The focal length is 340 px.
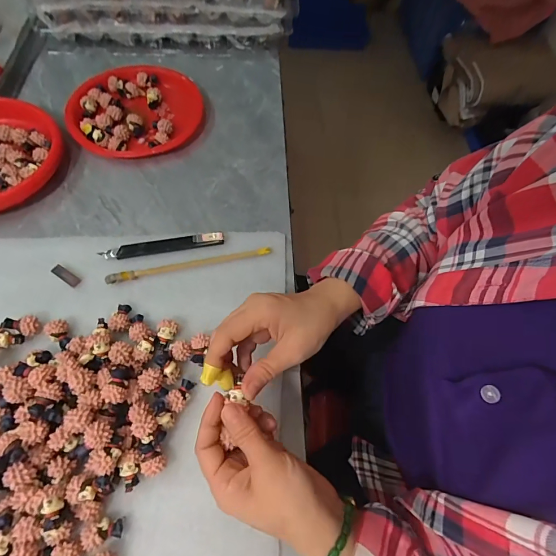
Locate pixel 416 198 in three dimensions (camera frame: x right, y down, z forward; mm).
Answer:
(156, -90, 384)

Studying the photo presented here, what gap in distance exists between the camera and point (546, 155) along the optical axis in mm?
225

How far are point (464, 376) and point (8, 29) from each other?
0.907 meters

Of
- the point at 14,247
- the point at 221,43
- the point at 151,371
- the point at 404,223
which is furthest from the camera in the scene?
the point at 221,43

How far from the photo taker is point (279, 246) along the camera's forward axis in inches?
16.27

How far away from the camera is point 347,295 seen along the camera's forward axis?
1.013ft

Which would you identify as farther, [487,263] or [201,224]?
[201,224]

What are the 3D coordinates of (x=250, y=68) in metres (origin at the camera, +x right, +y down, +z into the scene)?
(-0.048, -0.359, 0.586)

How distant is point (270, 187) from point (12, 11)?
2.059ft

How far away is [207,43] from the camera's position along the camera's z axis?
1.969 feet

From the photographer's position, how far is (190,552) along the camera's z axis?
280 millimetres

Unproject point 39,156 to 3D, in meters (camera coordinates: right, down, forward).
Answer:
(-0.307, -0.157, 0.441)

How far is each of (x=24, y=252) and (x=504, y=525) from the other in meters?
0.498

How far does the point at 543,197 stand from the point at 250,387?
24.2cm

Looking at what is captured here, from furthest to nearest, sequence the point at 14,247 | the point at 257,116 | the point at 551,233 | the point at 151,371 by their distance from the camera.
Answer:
the point at 257,116
the point at 14,247
the point at 151,371
the point at 551,233

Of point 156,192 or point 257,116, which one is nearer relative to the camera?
point 156,192

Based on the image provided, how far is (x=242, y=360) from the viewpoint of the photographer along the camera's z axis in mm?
300

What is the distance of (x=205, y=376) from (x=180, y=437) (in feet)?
0.334

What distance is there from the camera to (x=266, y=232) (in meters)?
0.421

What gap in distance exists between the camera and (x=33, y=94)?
0.536m

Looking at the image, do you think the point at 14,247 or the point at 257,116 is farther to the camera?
the point at 257,116

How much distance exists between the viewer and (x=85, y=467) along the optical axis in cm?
29.3

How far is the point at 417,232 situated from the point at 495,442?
211mm
